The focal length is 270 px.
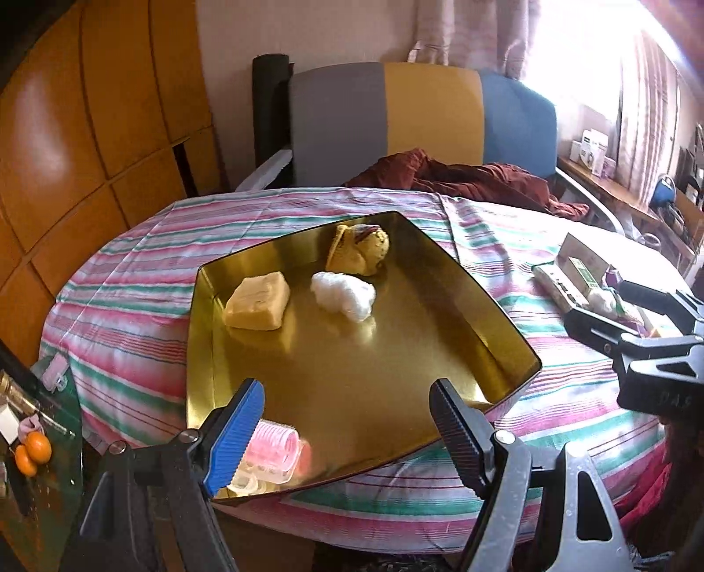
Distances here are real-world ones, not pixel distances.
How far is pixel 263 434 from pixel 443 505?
0.480 feet

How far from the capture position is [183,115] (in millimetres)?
813

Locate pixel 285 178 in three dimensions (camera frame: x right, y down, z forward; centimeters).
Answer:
(-24.9, -53.3, 100.6)

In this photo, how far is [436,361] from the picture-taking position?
248 millimetres

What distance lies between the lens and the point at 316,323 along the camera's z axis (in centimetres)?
29.1

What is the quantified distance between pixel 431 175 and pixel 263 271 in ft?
1.683

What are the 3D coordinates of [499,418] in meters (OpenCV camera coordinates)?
(0.133, 0.096, 0.195)

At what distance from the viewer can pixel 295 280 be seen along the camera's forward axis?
1.122ft

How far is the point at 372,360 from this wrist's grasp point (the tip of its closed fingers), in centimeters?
12.8

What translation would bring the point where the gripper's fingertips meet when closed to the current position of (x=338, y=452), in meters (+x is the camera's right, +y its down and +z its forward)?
(-0.006, 0.082, 0.067)

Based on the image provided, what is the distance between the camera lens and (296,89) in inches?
31.37

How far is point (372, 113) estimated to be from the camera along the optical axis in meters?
0.813

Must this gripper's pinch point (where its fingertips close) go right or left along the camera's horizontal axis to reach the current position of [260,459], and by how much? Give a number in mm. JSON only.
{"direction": "left", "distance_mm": 60}

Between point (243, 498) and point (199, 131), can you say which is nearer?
point (243, 498)

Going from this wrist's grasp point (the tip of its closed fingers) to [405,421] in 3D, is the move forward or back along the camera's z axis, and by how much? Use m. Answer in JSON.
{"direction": "forward", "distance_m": 0.080}

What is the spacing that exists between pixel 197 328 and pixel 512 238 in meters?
0.478

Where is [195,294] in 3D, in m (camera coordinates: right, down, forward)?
(-0.167, -0.015, 0.268)

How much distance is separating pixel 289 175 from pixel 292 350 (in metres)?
0.951

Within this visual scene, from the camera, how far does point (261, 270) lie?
1.123ft

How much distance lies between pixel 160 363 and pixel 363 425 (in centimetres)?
24.5

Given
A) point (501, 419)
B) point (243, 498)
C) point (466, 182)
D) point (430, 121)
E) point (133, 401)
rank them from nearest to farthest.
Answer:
point (243, 498)
point (501, 419)
point (133, 401)
point (466, 182)
point (430, 121)

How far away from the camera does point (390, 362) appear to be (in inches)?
9.90

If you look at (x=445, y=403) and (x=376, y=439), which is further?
(x=376, y=439)

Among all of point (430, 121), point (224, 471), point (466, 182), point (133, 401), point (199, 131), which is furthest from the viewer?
point (199, 131)

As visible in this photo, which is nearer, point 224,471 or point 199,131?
point 224,471

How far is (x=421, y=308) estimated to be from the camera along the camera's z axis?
11.56 inches

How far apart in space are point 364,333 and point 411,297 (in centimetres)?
7.4
